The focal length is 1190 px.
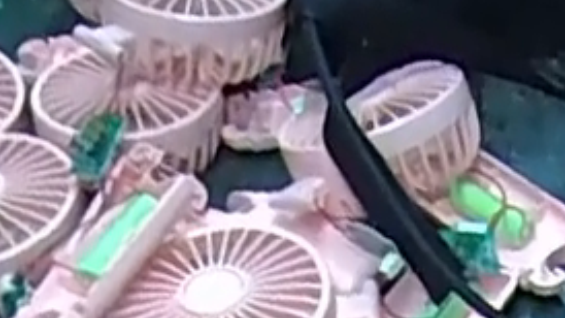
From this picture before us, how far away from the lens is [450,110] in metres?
0.51

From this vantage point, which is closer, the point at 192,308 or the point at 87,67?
the point at 192,308

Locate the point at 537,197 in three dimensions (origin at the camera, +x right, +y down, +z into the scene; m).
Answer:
(0.115, 0.017, 0.530)

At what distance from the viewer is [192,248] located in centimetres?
48.9

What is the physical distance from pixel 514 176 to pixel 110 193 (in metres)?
0.18

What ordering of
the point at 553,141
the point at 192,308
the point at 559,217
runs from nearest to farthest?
1. the point at 192,308
2. the point at 559,217
3. the point at 553,141

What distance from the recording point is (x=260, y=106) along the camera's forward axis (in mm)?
630

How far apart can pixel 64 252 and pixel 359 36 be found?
0.16 m

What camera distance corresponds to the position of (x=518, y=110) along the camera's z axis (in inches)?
23.57

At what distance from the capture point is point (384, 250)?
18.45 inches

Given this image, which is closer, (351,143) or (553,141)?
(351,143)

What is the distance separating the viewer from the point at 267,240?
0.48 m

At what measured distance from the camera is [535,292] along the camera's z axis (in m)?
0.49

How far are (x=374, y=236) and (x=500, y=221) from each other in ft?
0.23

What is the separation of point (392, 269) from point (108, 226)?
0.12m

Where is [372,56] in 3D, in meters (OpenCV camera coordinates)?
(0.041, -0.047, 0.548)

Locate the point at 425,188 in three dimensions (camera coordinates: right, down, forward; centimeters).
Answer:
(6.3, 1.3, 52.2)

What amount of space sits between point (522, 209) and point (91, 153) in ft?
0.63

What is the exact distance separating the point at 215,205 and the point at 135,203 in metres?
0.06

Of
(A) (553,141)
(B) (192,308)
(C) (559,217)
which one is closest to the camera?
(B) (192,308)

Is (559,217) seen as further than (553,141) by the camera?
No

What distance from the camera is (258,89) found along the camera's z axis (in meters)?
0.63

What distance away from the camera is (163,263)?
481 mm
